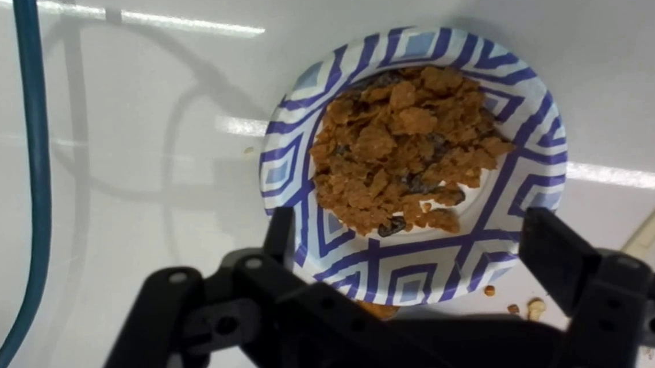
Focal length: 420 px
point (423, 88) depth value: 0.203 m
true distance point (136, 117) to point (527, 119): 0.204 m
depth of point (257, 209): 0.258 m
